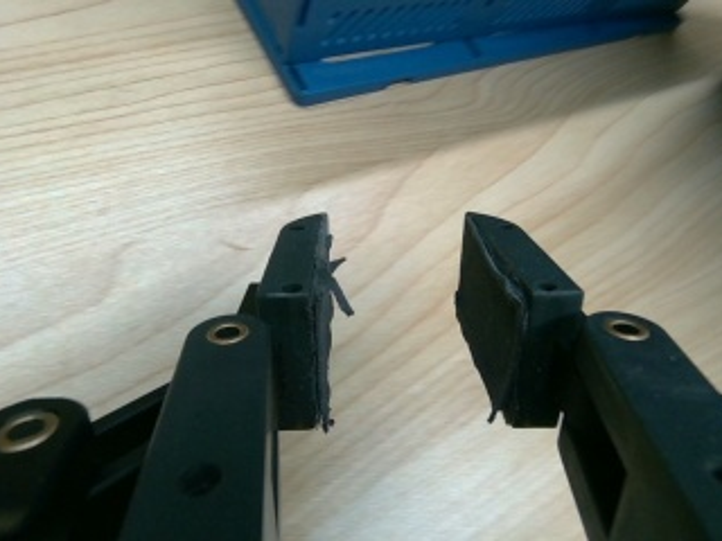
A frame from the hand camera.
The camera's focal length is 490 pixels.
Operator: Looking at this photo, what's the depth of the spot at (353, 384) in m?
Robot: 0.138m
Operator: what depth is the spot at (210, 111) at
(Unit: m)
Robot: 0.158m
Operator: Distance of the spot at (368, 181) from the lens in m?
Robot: 0.168m
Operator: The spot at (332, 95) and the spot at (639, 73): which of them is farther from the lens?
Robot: The spot at (639, 73)
